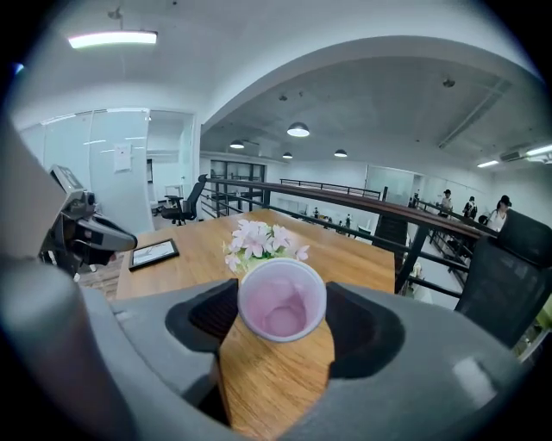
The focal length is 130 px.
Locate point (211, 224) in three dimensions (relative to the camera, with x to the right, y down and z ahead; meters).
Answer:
(-0.420, 0.044, 0.758)

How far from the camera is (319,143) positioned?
17.539 ft

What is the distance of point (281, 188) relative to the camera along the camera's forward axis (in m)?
1.16

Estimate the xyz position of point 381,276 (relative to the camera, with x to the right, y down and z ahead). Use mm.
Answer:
(394, 230, 400)

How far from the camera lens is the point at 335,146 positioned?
498.4 cm

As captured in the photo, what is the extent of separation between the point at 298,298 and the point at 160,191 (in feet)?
16.52

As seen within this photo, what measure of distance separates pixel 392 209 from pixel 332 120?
4.42 m

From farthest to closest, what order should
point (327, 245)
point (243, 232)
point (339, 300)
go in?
1. point (327, 245)
2. point (243, 232)
3. point (339, 300)

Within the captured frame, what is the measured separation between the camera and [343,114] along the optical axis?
3.12 m

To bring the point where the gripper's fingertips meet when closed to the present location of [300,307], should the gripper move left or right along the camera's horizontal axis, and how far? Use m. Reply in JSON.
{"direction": "right", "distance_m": 0.025}

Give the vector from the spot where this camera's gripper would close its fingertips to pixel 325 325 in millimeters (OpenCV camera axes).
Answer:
(118, 206, 143)

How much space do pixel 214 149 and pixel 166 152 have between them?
1.84m

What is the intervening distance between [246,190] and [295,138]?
356.2cm

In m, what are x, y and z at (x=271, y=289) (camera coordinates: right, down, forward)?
(-0.007, 0.062, 0.102)

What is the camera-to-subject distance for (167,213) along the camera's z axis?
5.904ft

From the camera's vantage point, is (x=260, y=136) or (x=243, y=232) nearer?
(x=243, y=232)

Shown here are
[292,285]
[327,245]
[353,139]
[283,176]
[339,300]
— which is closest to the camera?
[339,300]

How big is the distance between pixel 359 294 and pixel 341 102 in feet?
14.06

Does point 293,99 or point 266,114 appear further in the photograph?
point 266,114

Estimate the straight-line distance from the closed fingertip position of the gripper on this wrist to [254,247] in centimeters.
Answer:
21.0

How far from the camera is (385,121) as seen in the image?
2.75m

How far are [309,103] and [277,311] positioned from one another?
14.107 feet

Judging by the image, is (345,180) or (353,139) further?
(345,180)

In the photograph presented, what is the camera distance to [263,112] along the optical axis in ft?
11.24

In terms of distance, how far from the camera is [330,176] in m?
5.65

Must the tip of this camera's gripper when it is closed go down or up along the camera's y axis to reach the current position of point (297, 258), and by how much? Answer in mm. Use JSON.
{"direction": "down", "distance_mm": 69}

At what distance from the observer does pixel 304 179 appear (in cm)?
645.4
